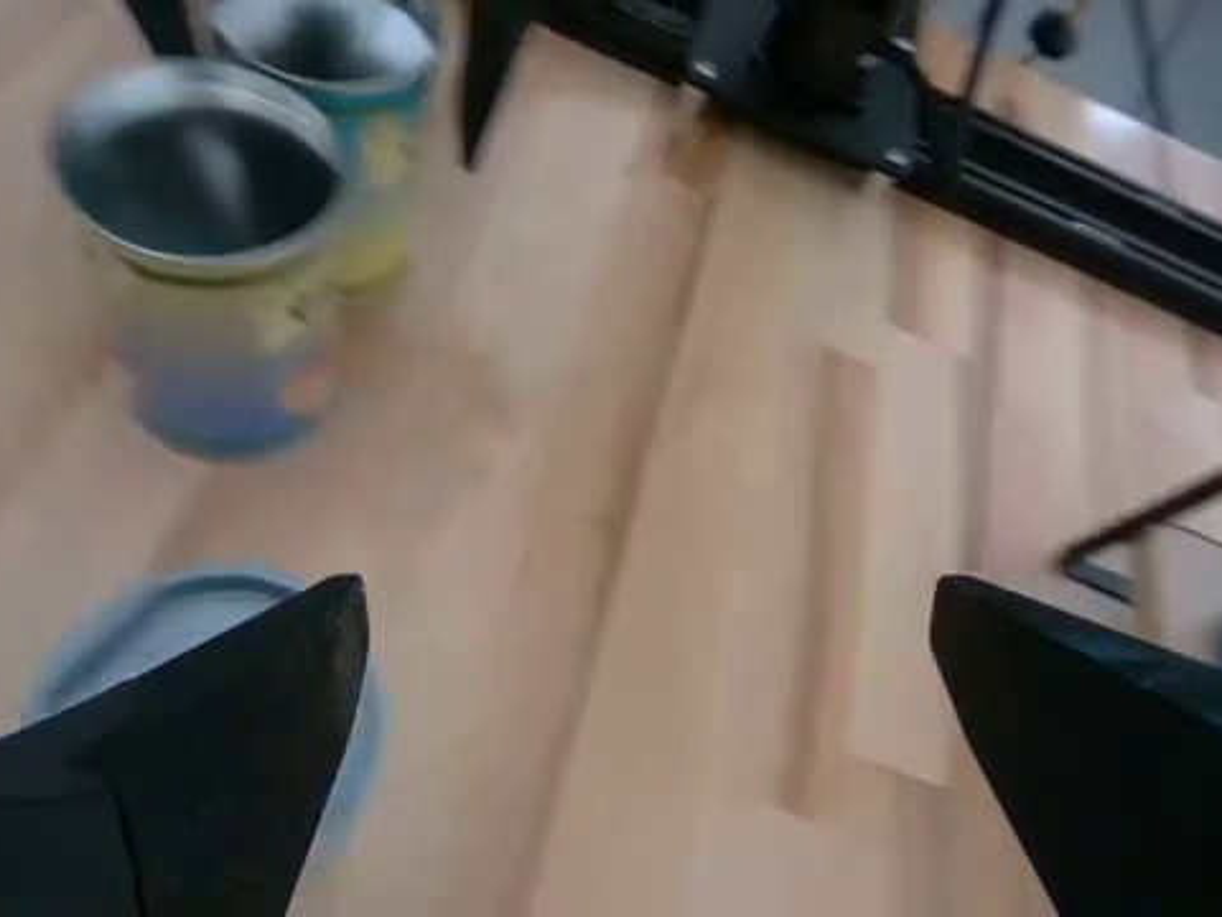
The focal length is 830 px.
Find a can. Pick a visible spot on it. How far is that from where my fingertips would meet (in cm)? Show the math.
Where the fingertips would meet: at (664, 603), depth ≈ 10.9 cm
Can: at (197, 154), depth ≈ 20.7 cm
Ahead = object depth - fingertip depth = 20.7 - 10.9 = 9.8 cm
Right of the fingertips ≈ -10.8 cm
Down from the fingertips ≈ -9.6 cm
Straight-line distance = sqrt(ahead^2 + right^2 + down^2) = sqrt(9.8^2 + (-10.8)^2 + (-9.6)^2) = 17.5 cm
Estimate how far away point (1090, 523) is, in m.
0.37
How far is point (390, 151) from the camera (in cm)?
25.9
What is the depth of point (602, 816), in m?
0.25
